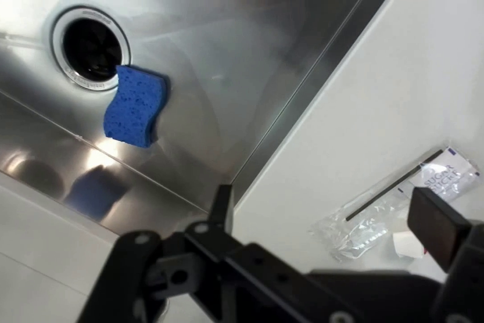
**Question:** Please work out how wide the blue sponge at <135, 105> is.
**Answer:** 7.4 cm

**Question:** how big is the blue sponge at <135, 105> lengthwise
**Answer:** 11.7 cm

